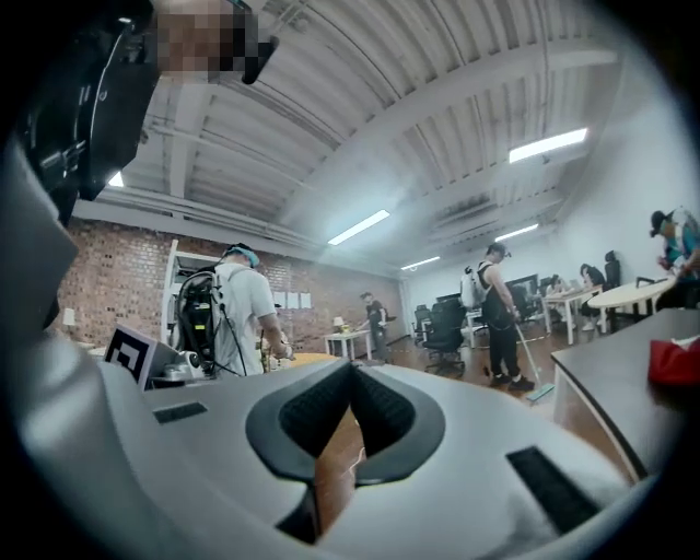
[request] What depth would a depth sensor at the camera report for the spot at pixel 321,147?
A: 160 cm
B: 46 cm
C: 86 cm
[reply] A: 160 cm
[request] which is nearer, the spot at pixel 372,212 or the spot at pixel 291,148
A: the spot at pixel 291,148
B: the spot at pixel 372,212
[reply] A: the spot at pixel 291,148
[request] What's the distance from my viewpoint to the spot at pixel 270,260?
A: 137 cm
B: 283 cm
[reply] B: 283 cm
[request] Which is more close to camera, the spot at pixel 372,127 or the spot at pixel 287,308?
A: the spot at pixel 372,127
B: the spot at pixel 287,308
[reply] A: the spot at pixel 372,127
[request] Find the distance between the spot at pixel 315,333 and the camera.
A: 315 cm
B: 1285 cm
C: 2595 cm
D: 636 cm
[reply] A: 315 cm
